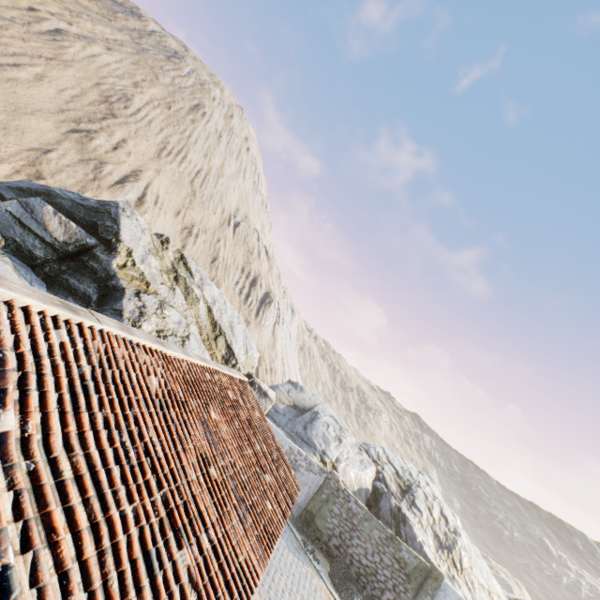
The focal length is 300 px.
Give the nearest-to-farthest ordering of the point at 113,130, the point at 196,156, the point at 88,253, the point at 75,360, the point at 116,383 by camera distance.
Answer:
the point at 75,360
the point at 116,383
the point at 88,253
the point at 113,130
the point at 196,156

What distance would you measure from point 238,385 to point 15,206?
467 inches

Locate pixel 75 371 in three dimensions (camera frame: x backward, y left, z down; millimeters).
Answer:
(-3471, 2598, 830)

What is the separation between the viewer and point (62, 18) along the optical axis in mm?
37250

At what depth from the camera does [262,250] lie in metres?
59.1

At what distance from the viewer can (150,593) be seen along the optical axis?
2846 mm

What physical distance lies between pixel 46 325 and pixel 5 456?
1.61 metres

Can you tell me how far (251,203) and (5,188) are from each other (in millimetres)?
54805

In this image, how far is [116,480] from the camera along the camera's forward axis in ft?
10.3

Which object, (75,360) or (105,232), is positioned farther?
(105,232)

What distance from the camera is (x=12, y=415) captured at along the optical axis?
8.25ft

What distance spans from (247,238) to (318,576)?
48.6 metres

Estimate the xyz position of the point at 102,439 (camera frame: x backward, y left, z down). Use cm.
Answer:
(-329, 216, 153)

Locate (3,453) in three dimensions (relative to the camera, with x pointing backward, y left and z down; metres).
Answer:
(-2.33, 2.30, 1.19)

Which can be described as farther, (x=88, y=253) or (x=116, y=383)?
(x=88, y=253)

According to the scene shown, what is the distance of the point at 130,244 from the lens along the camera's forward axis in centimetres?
1470

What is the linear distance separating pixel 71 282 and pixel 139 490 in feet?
41.6

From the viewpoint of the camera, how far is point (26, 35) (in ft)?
103

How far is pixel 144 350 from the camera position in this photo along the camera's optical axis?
17.6ft

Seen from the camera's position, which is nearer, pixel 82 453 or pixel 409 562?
pixel 82 453

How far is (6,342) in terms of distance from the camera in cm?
285

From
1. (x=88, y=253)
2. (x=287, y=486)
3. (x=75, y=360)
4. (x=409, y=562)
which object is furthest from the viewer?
(x=409, y=562)

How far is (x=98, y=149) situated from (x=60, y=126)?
339 cm
